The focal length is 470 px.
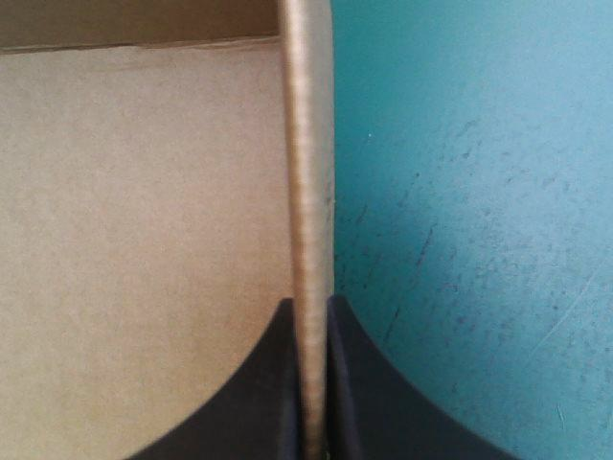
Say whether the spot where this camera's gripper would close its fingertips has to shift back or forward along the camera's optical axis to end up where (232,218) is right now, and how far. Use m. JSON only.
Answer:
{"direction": "forward", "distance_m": 0.051}

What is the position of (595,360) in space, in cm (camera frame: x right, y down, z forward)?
(15.7, 8.3, 25.9)

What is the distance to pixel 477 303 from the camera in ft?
0.942

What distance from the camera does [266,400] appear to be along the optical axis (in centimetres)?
7.5

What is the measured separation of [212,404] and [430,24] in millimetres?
328

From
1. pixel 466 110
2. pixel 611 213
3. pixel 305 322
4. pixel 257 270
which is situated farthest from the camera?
pixel 466 110

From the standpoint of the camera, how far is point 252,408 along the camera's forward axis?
0.237 ft

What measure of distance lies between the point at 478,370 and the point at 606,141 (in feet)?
0.506

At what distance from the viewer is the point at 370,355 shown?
3.59 inches

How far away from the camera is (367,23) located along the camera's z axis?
1.184 ft

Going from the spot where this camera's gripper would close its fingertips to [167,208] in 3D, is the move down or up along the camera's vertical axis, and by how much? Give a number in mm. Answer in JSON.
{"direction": "up", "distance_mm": 32}

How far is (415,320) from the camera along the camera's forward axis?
298 millimetres

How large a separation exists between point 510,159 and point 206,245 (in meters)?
0.211

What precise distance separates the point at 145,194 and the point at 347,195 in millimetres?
179

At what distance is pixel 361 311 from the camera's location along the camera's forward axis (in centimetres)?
31.1

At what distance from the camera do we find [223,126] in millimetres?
172

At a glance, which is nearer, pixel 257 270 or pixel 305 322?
pixel 305 322

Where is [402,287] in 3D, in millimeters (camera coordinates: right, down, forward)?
(63, 52, 305)

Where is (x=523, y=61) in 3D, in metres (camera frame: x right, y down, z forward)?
(0.141, -0.095, 0.310)

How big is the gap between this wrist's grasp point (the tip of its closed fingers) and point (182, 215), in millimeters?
78

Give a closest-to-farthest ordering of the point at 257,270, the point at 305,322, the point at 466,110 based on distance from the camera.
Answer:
the point at 305,322
the point at 257,270
the point at 466,110

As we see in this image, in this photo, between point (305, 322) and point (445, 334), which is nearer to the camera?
point (305, 322)

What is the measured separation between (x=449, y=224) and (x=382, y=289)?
0.198ft

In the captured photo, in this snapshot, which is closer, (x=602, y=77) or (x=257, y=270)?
(x=257, y=270)

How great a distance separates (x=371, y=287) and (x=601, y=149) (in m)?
0.160

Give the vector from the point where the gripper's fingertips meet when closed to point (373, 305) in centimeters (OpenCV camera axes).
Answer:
(4.3, 3.2, 18.7)

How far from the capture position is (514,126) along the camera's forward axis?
0.993 feet
